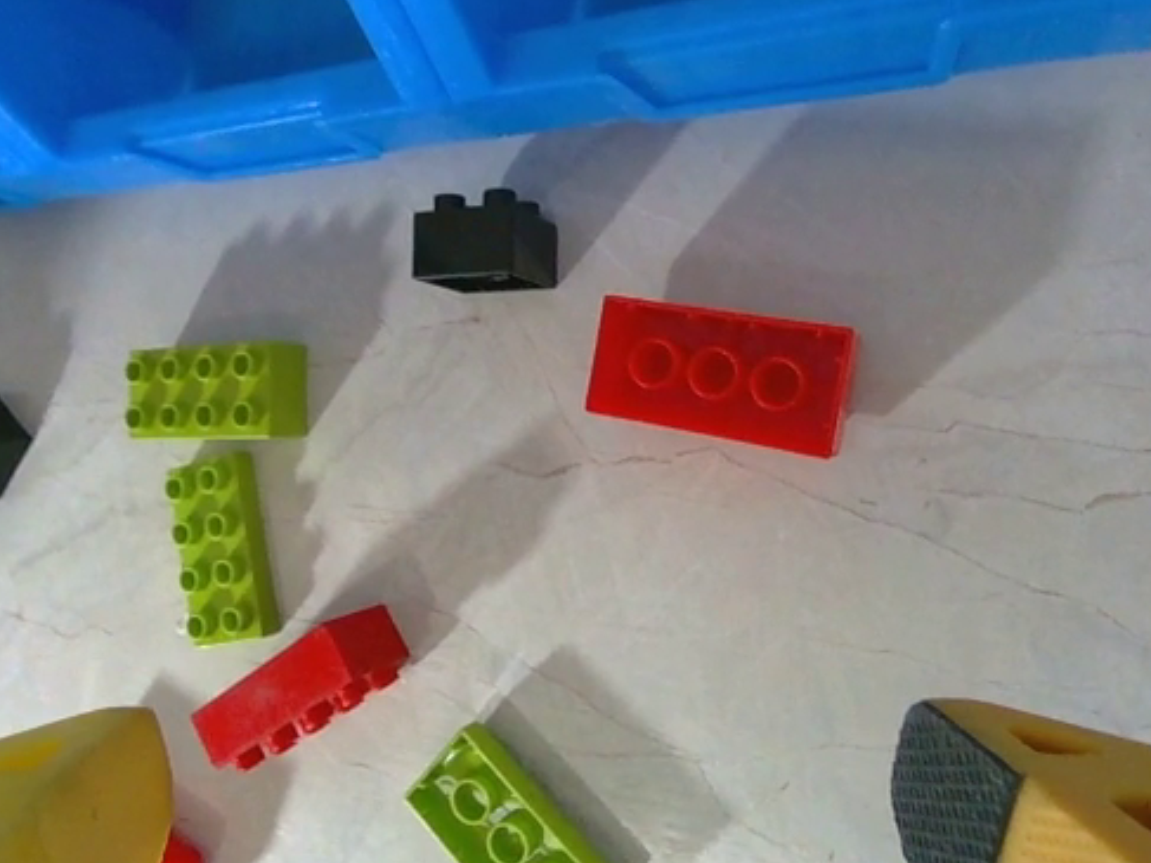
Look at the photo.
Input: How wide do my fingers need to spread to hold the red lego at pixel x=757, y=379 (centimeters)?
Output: 3.1 centimeters
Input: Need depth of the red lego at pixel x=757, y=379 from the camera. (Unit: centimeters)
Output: 22.9 centimeters
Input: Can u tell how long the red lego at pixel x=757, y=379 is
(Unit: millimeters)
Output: 63 millimeters
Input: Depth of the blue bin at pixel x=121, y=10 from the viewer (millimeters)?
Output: 308 millimeters
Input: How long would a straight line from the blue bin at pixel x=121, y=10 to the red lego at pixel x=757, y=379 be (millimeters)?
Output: 242 millimeters
